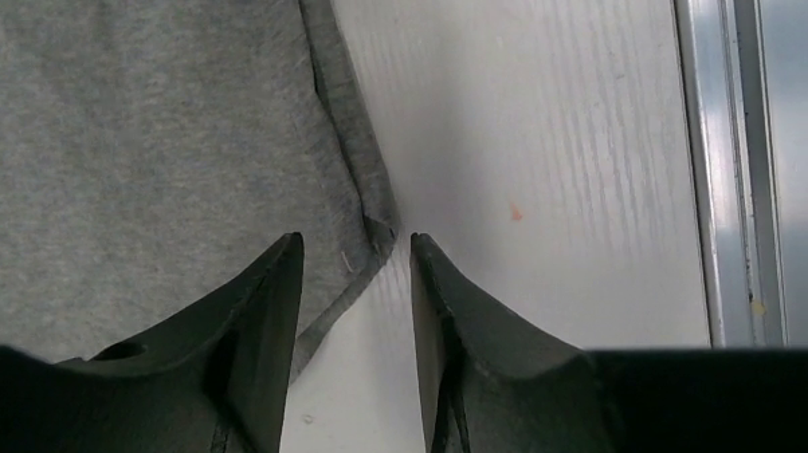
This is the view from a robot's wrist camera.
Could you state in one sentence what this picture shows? The picture shows a gripper's two dark fingers positioned near the edge of a piece of grey fabric on a pale surface.
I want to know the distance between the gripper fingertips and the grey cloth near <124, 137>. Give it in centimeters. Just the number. 10.1
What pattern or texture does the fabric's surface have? A mottled, heathered texture
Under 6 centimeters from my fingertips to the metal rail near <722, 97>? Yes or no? No
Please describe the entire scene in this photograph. A grey fabric item with a folded edge lies across the left side of a pale, smooth surface. A silvery metallic strip runs along the right side of the view. Two dark gripper fingers extend into the picture from the bottom edge.
